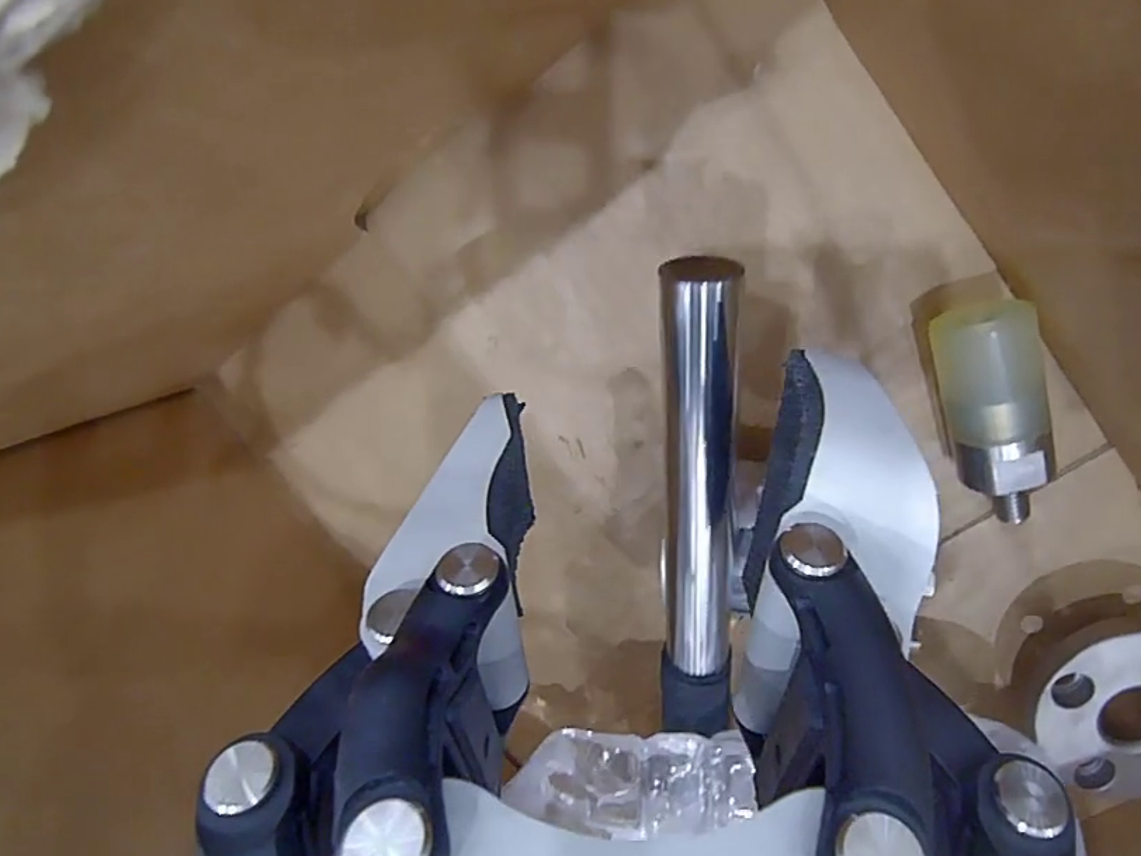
### What's the straight distance from the yellowish cap seen at [989, 395] over to the round steel flange seen at [1130, 718]? A rough figure will do.
4 in

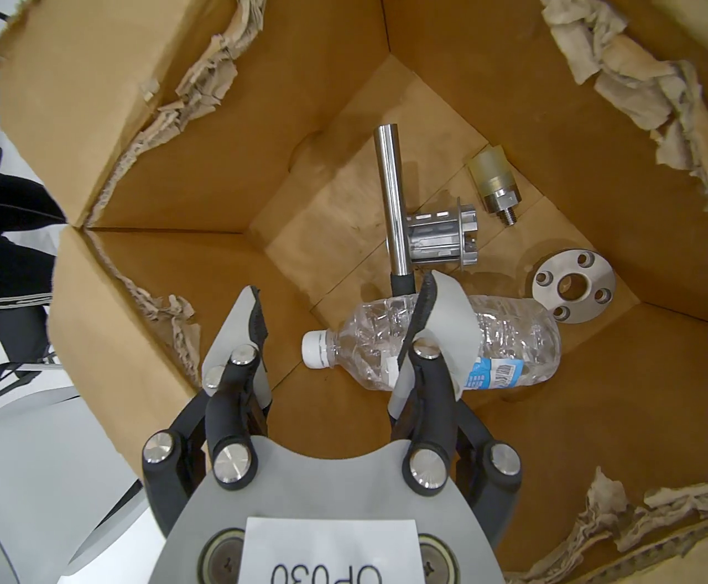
### What's the straight distance from the rims seen at [543, 293] over to the small threaded fitting seen at [495, 180]? A rough figure will do.
4 in

